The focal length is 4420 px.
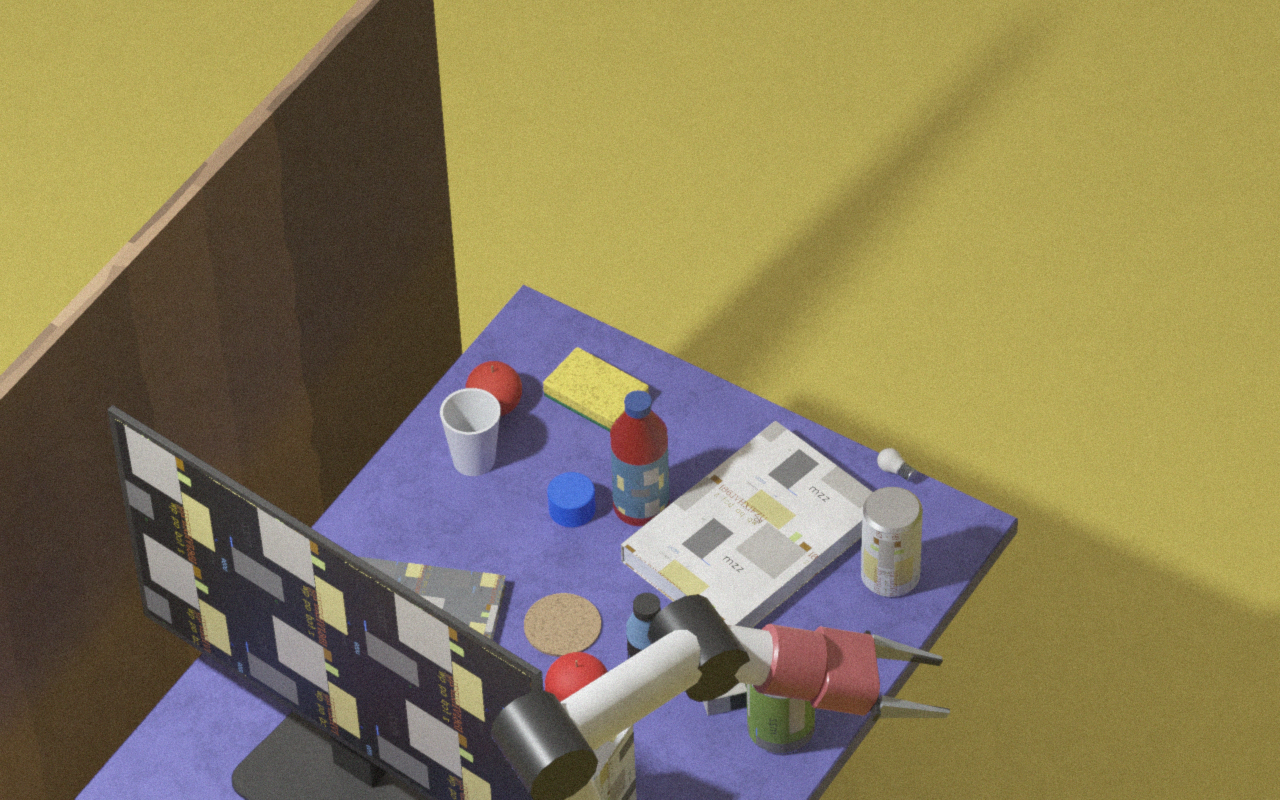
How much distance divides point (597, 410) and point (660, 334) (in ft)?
2.990

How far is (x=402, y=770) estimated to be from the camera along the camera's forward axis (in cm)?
466.7

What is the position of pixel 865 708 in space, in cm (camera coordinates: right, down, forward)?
(23.1, 31.6, 453.5)

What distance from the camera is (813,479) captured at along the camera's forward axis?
5.001m

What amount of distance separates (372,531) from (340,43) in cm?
56.8

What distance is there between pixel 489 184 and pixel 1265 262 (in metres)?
1.078

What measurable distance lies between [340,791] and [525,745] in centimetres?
56.8

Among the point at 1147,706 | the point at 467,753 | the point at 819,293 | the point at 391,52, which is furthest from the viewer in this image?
the point at 819,293

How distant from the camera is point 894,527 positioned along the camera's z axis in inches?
190.52

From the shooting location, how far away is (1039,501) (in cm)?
578.5

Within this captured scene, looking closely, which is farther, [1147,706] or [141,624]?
[1147,706]

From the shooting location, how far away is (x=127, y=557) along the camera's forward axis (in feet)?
16.056

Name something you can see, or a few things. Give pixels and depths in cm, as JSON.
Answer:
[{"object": "monitor", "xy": [316, 641], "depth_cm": 460.1}, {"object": "sponge", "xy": [591, 388], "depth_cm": 510.4}]

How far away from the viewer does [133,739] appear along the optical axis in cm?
482.9

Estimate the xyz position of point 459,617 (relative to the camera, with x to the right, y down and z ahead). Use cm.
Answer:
(-20.0, 24.1, 490.4)

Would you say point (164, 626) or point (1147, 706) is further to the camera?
point (1147, 706)

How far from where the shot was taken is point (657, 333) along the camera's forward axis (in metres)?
5.986

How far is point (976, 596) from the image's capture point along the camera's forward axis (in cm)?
568.7
